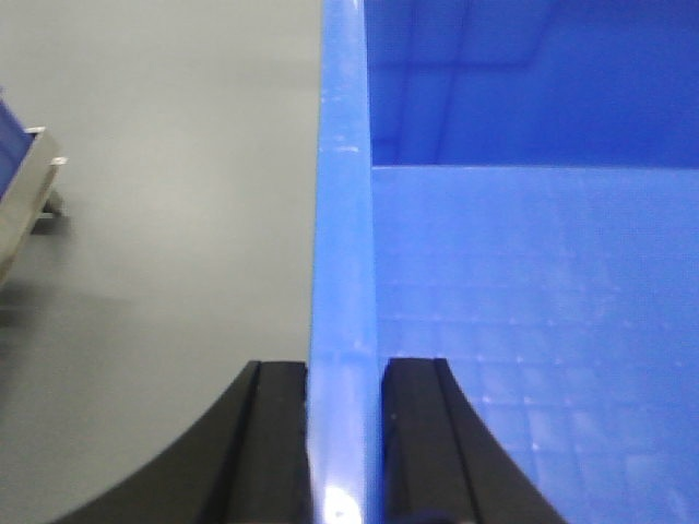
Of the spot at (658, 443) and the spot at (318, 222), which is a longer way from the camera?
The spot at (658, 443) is the farther one.
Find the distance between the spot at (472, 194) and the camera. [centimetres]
About 33.5 cm from the camera.
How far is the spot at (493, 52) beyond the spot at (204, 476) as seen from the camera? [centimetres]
The spot at (493, 52) sits 21.3 cm further back.
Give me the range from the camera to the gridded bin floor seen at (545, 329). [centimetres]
Depth: 28.8 cm.
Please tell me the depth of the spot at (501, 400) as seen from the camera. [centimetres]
Roughly 27.2 cm from the viewpoint.
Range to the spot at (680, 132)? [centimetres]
31.2 cm or so.
